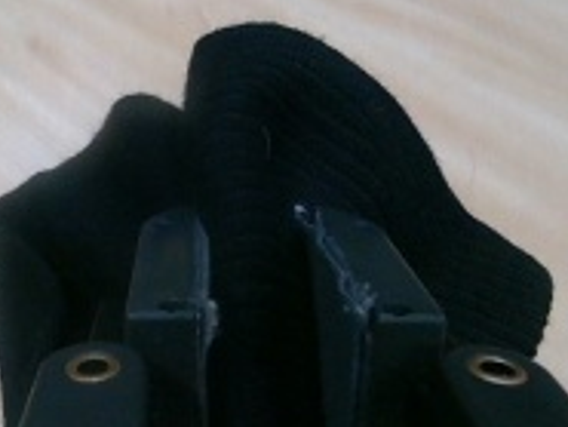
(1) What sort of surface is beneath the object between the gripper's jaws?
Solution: A pale, wood-look surface
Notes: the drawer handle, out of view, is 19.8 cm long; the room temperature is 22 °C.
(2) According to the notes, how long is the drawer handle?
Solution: 19.8 cm
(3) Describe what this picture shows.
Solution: A close-up of a gripper's two dark jaws around a bunched piece of dark ribbed fabric, with a light wood-look surface behind it.
(4) How far away from the viewer does pixel column 440, row 127 sit? Measure in cm. Roughly is fine. Don't use digits.
Solution: Twenty-eight centimetres.
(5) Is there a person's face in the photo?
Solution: No
(6) Which is farther out, the bunched black knitted fabric sock at column 308, row 161 or pixel column 345, row 373?
Solution: The bunched black knitted fabric sock at column 308, row 161.
(7) How far does the camera sit from pixel column 520, row 93? Measure in cm. Roughly is fine. Don't use digits.
Solution: Thirty centimetres.
